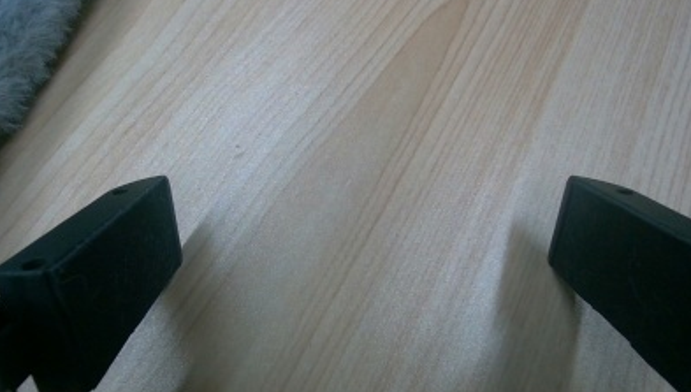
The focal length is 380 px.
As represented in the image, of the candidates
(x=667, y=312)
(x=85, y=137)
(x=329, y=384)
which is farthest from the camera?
(x=85, y=137)

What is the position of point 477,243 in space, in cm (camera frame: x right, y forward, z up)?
(3.4, 9.9, -1.2)

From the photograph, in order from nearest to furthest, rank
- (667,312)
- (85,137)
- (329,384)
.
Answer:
1. (667,312)
2. (329,384)
3. (85,137)

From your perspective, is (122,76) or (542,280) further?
(122,76)

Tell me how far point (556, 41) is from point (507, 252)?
7.7 centimetres

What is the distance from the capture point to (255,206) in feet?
0.331

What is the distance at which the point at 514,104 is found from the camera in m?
0.115

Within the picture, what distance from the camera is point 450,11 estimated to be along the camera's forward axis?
0.429ft

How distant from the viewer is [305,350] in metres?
0.088

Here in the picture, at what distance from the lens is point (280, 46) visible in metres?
0.122

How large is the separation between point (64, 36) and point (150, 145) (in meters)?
0.049

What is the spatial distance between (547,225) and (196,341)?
0.305 ft

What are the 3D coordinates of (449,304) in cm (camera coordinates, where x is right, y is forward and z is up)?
(2.5, 9.2, -2.6)

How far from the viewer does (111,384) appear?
84 mm

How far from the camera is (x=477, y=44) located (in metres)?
0.125

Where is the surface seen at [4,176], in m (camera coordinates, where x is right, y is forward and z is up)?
(-0.093, 0.102, 0.005)

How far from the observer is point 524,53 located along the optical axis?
0.406 feet

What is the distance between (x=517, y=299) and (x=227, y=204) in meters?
0.077

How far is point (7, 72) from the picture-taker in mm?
101

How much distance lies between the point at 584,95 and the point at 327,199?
8.6 cm

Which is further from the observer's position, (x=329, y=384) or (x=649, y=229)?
(x=329, y=384)

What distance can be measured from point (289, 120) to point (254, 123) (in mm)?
10

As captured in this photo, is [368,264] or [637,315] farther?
[368,264]
